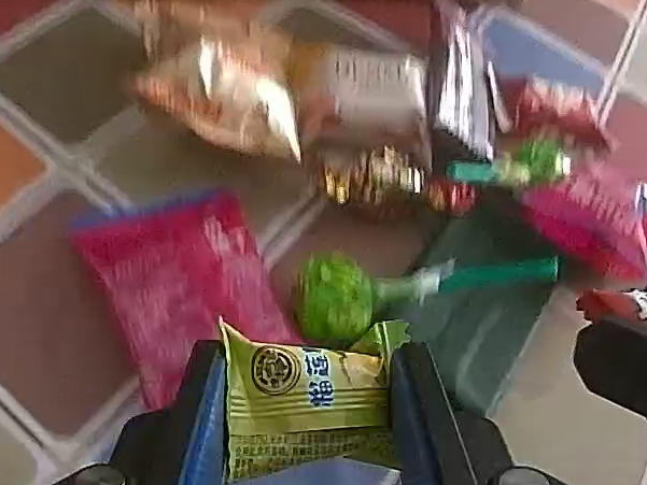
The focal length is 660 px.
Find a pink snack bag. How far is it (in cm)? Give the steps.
Pixel: (177, 266)
Edge pixels: (115, 317), (259, 253)
Span in pixels = sqrt((259 - 115)**2 + (317 - 253)**2) = 158 px
Actual span ~ 4.8 cm
Depth = focal length * actual span / span in pixels = 660 * 4.8 / 158 = 20.1 cm
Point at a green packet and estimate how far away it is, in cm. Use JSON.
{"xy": [296, 401], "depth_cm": 11.4}
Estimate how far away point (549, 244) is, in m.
0.228
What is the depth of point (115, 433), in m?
0.172
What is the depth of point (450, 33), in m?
0.270
